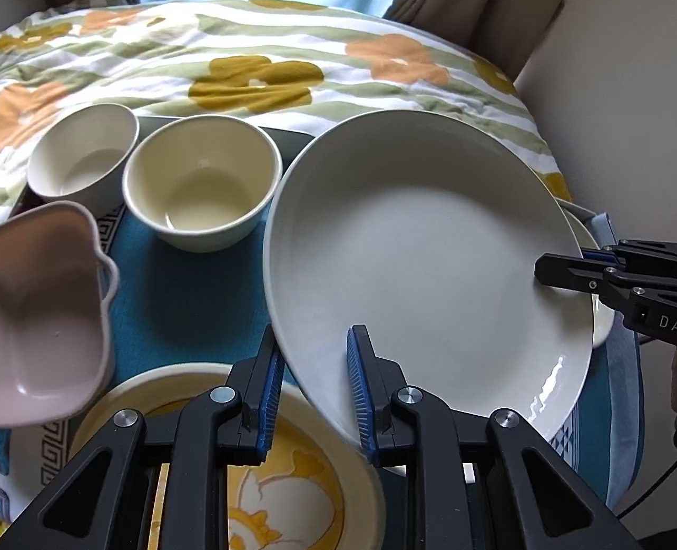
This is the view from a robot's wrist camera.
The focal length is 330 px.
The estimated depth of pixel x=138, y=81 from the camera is 52.4 cm.
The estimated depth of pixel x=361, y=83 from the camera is 66.0 cm.
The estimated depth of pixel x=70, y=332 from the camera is 18.2 cm.
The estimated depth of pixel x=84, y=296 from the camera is 19.4 cm.
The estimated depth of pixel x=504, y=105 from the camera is 79.0 cm.
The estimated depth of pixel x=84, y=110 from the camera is 20.2 cm.
